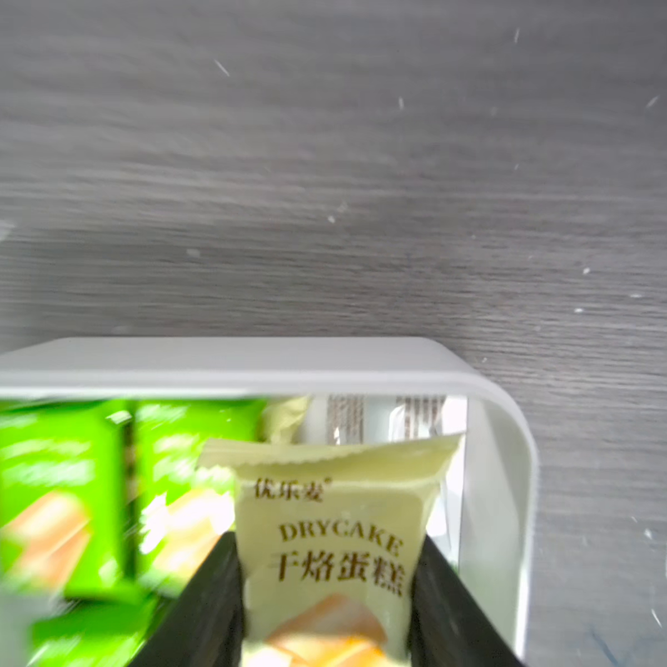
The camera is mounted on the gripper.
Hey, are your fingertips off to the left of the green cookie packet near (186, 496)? No.
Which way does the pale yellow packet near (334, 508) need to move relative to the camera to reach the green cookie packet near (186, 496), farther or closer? farther
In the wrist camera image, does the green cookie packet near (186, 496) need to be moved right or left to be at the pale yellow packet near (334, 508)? right
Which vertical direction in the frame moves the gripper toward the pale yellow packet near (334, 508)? up
